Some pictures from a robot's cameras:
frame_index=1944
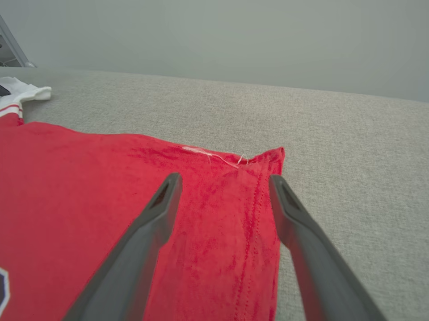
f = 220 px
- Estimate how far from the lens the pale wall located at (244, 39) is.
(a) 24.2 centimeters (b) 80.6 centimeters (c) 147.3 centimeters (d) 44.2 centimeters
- (d)
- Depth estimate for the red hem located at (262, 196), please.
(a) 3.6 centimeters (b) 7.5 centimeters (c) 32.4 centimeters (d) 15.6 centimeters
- (d)
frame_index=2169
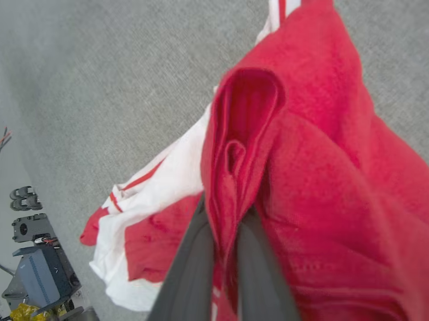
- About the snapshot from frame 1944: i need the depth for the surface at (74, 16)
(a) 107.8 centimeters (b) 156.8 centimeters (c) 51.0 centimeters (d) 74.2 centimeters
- (c)
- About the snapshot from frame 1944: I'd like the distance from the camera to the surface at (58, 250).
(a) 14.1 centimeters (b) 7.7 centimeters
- (a)
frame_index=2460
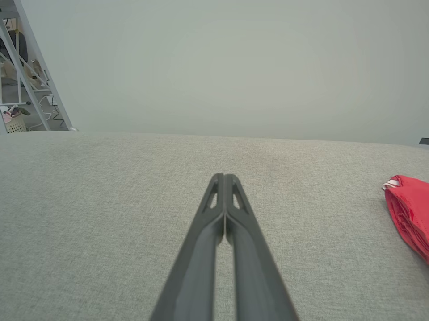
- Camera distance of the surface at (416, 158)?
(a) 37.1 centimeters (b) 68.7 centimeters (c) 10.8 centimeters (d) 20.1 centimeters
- (a)
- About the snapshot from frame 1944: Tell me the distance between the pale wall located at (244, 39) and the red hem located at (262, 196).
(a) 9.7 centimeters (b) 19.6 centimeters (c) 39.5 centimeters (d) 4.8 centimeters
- (c)
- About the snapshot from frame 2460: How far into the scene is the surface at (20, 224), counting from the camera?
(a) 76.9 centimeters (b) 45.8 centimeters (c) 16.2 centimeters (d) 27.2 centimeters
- (d)
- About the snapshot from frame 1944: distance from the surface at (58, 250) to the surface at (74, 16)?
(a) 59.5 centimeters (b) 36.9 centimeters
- (a)
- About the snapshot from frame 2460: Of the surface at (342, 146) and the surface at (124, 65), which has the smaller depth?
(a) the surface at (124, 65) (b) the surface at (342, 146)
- (b)
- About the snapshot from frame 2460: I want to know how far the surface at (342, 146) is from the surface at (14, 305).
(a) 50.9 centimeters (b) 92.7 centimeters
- (a)
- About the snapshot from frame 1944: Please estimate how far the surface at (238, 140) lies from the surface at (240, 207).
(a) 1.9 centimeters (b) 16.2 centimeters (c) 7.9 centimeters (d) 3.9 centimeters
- (c)
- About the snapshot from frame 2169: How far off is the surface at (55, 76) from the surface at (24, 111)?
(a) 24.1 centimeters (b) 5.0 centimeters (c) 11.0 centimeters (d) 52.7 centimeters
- (b)
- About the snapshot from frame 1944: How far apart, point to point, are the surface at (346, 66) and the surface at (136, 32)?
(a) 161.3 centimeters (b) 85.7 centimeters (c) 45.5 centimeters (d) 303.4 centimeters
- (c)
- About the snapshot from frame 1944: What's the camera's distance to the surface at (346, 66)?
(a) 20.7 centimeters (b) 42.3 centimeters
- (b)
